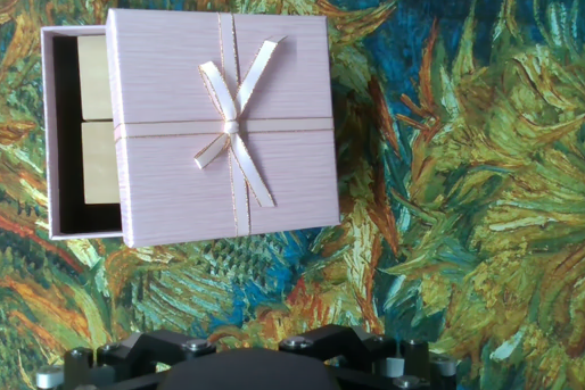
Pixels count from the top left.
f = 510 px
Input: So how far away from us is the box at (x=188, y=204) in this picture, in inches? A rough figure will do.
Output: 13
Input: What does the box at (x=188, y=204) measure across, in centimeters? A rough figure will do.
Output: 20
